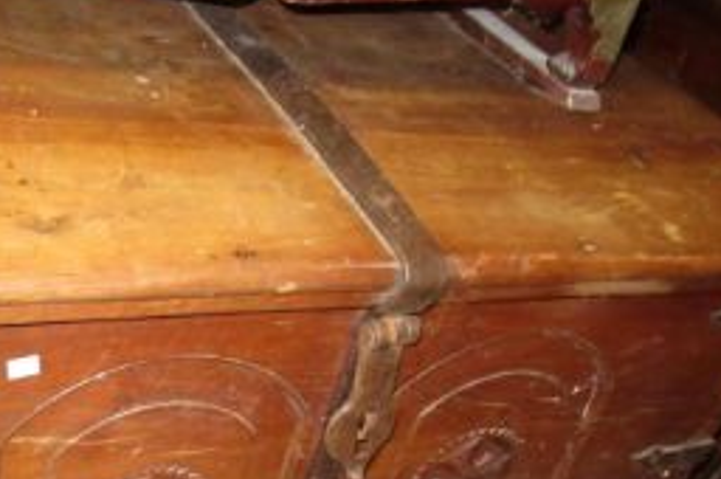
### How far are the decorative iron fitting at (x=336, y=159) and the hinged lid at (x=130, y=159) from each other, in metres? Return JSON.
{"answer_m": 0.19}

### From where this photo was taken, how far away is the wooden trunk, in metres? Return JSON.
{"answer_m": 1.28}

